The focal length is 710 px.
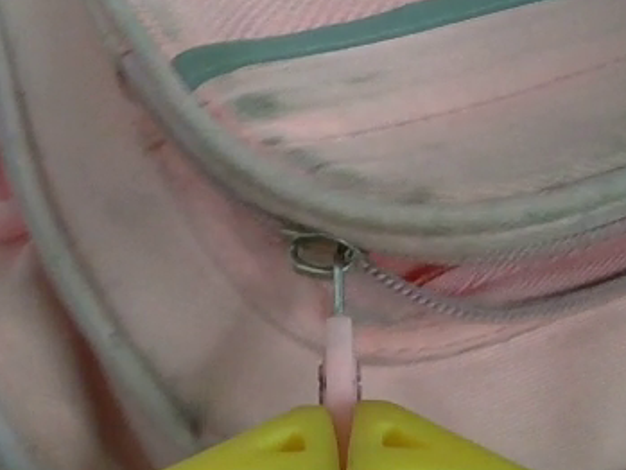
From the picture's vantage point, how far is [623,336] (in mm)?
139

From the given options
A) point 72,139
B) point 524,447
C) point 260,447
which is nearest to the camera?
point 260,447

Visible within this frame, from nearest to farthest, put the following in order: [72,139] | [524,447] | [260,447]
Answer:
[260,447] → [524,447] → [72,139]

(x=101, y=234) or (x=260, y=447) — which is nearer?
(x=260, y=447)

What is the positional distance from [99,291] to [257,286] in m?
0.037

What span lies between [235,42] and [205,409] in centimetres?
7.1

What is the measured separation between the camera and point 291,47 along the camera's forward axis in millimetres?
138

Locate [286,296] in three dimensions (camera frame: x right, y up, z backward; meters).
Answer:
(-0.005, -0.012, -0.136)

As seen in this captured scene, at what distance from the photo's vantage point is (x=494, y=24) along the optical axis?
0.148 m

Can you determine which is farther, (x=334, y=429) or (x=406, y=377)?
(x=406, y=377)

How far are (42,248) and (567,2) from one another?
0.428 feet

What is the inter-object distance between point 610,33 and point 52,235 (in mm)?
131

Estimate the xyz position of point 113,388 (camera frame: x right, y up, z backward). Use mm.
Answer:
(-42, -32, -152)

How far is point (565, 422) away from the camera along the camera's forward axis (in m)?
0.133

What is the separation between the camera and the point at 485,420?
13.2cm

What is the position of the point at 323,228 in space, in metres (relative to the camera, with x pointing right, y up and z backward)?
(0.002, 0.001, -0.105)

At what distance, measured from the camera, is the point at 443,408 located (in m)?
0.131

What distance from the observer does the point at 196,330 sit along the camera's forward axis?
14.2 centimetres

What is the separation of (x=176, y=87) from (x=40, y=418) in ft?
0.259

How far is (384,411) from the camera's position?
9.0 centimetres

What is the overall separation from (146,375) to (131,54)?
2.45 inches

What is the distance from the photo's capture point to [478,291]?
12.9 centimetres
